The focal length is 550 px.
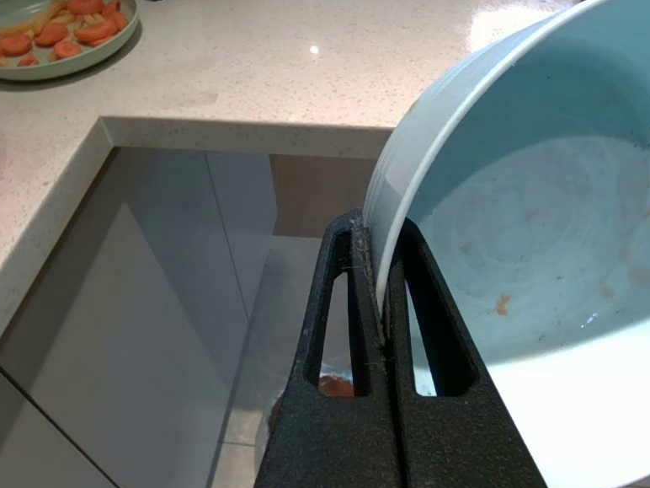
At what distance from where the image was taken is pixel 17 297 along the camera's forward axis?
0.417 metres

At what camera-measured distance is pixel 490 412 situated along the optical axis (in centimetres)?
8.2

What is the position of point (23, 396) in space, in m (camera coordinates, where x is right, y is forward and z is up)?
(-0.256, 0.460, -0.129)

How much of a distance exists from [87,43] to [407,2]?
14.54 inches

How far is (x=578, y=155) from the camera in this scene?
195 mm

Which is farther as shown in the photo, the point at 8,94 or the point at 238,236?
the point at 238,236

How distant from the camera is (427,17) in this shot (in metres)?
0.641

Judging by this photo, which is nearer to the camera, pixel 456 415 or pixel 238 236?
pixel 456 415

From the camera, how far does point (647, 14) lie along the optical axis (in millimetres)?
139

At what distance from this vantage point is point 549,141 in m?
0.191

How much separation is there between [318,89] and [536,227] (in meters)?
0.378

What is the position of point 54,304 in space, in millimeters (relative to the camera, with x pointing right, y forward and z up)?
(-246, 495, -55)

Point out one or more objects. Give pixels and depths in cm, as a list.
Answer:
- dish [626,224]: 20.5 cm

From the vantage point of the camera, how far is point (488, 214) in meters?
0.198

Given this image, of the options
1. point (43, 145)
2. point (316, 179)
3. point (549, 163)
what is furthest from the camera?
point (316, 179)

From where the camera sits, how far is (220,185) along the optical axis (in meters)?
0.939

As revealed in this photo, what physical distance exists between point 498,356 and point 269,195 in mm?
1097

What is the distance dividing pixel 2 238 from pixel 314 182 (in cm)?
124.2
